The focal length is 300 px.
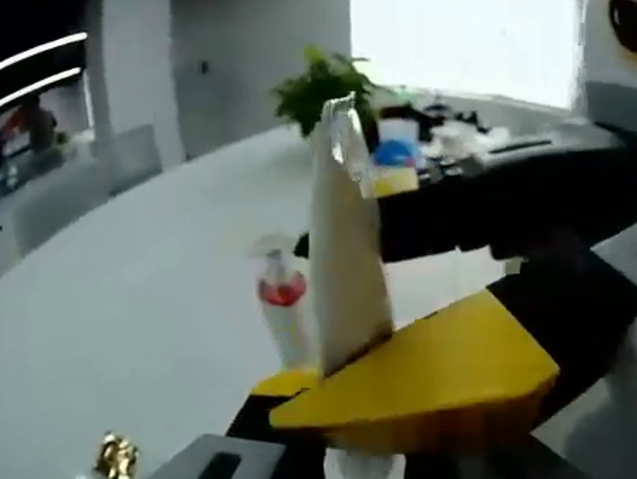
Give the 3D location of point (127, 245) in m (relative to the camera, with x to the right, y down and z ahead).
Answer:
(-0.451, 0.016, 0.607)

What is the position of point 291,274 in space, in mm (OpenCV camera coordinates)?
(-23, 30, 256)

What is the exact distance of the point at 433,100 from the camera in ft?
4.655

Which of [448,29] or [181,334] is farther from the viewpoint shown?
[448,29]

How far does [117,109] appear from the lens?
194.3cm

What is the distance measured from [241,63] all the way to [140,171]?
1522 mm

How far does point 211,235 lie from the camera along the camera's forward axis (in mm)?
610

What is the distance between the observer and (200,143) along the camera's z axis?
3.181 metres

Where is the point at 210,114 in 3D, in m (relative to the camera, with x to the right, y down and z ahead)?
(-1.197, -1.327, 2.924)

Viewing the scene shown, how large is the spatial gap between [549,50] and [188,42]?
3.365m

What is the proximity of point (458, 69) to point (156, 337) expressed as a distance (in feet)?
7.216

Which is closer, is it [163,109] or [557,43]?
[557,43]

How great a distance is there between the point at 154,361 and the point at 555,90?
2.361 metres

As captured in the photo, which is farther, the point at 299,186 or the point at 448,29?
the point at 448,29

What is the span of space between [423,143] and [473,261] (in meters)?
0.726

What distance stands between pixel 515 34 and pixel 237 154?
1.893 meters

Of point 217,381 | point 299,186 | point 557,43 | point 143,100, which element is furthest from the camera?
point 143,100

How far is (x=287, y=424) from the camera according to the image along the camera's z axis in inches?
1.89

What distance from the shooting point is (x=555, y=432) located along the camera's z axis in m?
0.193

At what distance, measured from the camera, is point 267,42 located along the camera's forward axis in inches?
88.46

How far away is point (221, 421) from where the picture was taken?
0.271 metres

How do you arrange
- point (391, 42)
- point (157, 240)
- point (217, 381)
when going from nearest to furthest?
point (217, 381), point (157, 240), point (391, 42)

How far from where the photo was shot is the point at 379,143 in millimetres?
891
